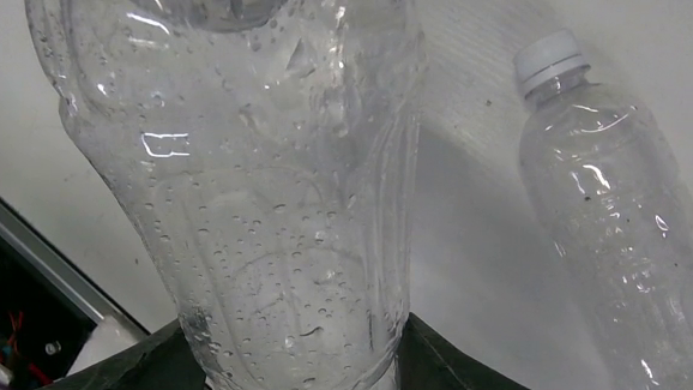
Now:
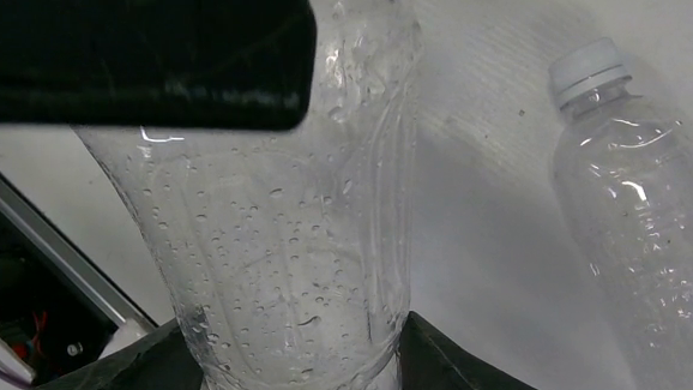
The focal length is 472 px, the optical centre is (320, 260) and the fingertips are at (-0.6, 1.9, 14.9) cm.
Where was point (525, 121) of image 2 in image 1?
[492, 111]
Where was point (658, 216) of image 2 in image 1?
[618, 197]
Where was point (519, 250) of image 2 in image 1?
[489, 235]
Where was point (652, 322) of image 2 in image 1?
[615, 299]
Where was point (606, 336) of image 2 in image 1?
[572, 316]
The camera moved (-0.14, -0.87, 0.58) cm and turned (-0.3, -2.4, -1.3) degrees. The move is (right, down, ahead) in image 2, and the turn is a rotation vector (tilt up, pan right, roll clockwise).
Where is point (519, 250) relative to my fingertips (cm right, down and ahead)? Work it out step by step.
Same point in image 1: (489, 235)
Lens distortion: small
Corrected for the turn = (489, 235) rotated by (0.3, 2.4, 1.3) degrees = (512, 236)
Disparity in y = 236 - 250 = -14 px
Pixels from centre = 236 - 260 = -24 px
Depth = (focal length * move down - pixels from centre * move ahead) / disparity = (472 * (-0.87) - (-24) * 0.58) / (-14) = (-410.64 - (-13.92)) / (-14) = -396.72 / (-14) = 28.3 cm
Right of the camera = (x - centre x) * depth / focal length = (519 - 320) * 28.3 / 472 = 11.9 cm
Down from the camera = (y - centre y) * depth / focal length = (250 - 260) * 28.3 / 472 = -0.6 cm
Offset = (right, down, depth) - fingertips = (11.9, -0.6, 28.3) - (-0.6, 1.9, 14.9) = (12.5, -2.5, 13.4) cm
Between the fingers? no
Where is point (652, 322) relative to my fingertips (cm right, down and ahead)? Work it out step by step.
Same point in image 1: (615, 299)
Lens distortion: small
Corrected for the turn = (615, 299) rotated by (0.3, 2.4, 1.3) degrees = (642, 305)
Disparity in y = 305 - 322 = -17 px
Pixels from centre = 305 - 260 = 45 px
Depth = (focal length * move down - pixels from centre * move ahead) / disparity = (472 * (-0.87) - 45 * 0.58) / (-17) = (-410.64 - 26.1) / (-17) = -436.74 / (-17) = 25.7 cm
Right of the camera: about 18.3 cm
Down from the camera: about 3.4 cm
Offset = (right, down, depth) - fingertips = (18.3, 3.4, 25.7) - (-0.6, 1.9, 14.9) = (18.9, 1.5, 10.8) cm
Between the fingers? no
